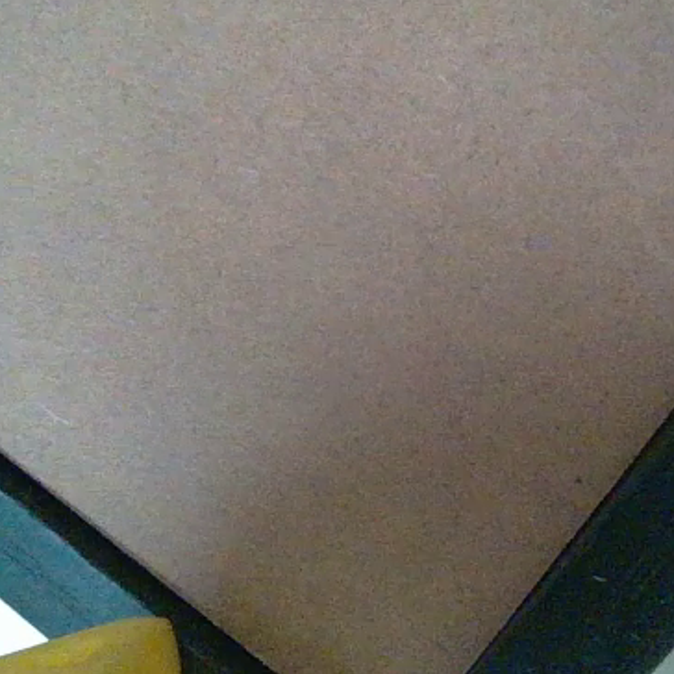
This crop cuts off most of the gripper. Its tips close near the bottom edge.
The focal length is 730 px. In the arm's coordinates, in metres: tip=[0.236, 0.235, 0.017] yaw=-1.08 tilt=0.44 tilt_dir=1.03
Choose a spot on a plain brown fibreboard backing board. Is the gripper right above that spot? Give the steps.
Plain brown fibreboard backing board: at (324, 249)
Going straight down, the gripper lands at: (455, 639)
Offset right in the picture ≈ -0.016 m
Offset up in the picture ≈ 0.051 m
Picture right, in the arm's axes = (cos(yaw), sin(yaw)) = (cos(-1.08), sin(-1.08)) = (0.471, -0.882)
Picture up, in the arm's axes = (-sin(yaw), cos(yaw)) = (0.882, 0.471)
Move = offset right · picture right + offset up · picture up = -0.016 · (0.471, -0.882) + 0.051 · (0.882, 0.471) = (0.037, 0.038) m
Target = tip + move = (0.236, 0.235) + (0.037, 0.038) = (0.273, 0.273) m
Length of the move = √(0.037² + 0.038²) = 0.053 m
Lined up (within 0.02 m)? 0.053 ≥ 0.02, so no
